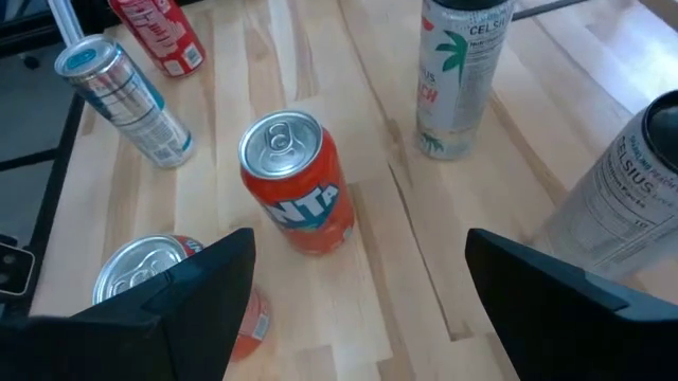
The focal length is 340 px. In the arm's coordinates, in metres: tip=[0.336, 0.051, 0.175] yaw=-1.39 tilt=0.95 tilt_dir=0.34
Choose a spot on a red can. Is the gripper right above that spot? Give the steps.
Red can: at (290, 168)
Where the gripper would land: (401, 340)
Offset right in the picture ≈ -0.050 m
Offset up in the picture ≈ 0.076 m
Picture right, in the arm's axes = (cos(yaw), sin(yaw)) = (cos(-1.39), sin(-1.39)) = (0.180, -0.984)
Picture up, in the arm's axes = (-sin(yaw), cos(yaw)) = (0.984, 0.180)
Move = offset right * picture right + offset up * picture up = -0.050 * (0.180, -0.984) + 0.076 * (0.984, 0.180) = (0.066, 0.063) m
Target = tip + move = (0.336, 0.051) + (0.066, 0.063) = (0.402, 0.114) m
Distance to move = sqrt(0.066^2 + 0.063^2) = 0.091 m
Lined up (within 0.02 m)? 0.091 >= 0.02, so no
